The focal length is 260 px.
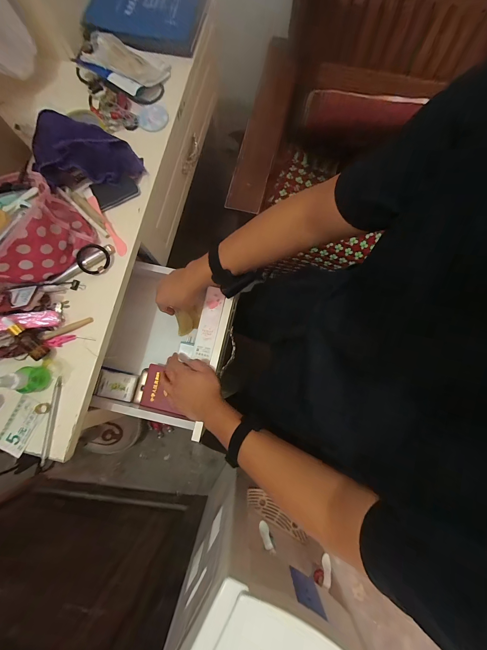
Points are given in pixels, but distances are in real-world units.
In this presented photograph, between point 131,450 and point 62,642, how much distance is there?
0.551 meters

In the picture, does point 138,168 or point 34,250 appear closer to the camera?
point 34,250

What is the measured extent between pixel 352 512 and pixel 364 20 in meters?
1.133

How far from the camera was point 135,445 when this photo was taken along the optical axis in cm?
104.2

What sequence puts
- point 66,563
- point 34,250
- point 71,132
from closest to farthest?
1. point 34,250
2. point 71,132
3. point 66,563

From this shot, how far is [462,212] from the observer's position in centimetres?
55.6

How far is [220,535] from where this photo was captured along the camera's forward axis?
1.853 ft

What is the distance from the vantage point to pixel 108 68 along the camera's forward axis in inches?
20.37

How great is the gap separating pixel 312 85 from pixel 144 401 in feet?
3.179

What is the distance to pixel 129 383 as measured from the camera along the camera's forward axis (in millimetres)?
562

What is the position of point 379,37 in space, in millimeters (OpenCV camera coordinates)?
(390, -823, 755)

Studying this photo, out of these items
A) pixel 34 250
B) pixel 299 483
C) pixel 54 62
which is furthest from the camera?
pixel 54 62

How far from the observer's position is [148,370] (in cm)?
57.5

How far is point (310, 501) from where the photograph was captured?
304 mm

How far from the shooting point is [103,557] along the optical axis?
2.421 feet

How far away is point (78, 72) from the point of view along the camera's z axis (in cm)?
55.7

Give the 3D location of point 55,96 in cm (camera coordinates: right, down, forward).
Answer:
(-41.4, -50.4, 58.1)

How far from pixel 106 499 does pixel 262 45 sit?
171.3cm

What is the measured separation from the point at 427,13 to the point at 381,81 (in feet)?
0.471

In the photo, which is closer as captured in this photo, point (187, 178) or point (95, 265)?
point (95, 265)

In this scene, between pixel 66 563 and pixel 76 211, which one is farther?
pixel 66 563

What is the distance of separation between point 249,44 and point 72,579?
1.657 metres

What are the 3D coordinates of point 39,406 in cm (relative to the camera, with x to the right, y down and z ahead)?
(-34.5, 13.8, 44.6)
